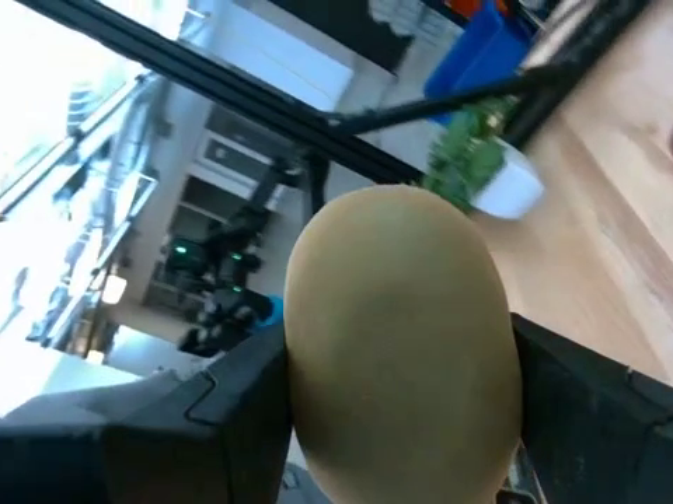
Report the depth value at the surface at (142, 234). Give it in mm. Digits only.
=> 5000
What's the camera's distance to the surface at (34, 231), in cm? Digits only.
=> 379.5
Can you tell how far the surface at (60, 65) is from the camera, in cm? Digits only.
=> 369.5
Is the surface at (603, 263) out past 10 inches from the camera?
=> yes
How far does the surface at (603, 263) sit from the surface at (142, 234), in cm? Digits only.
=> 517.2
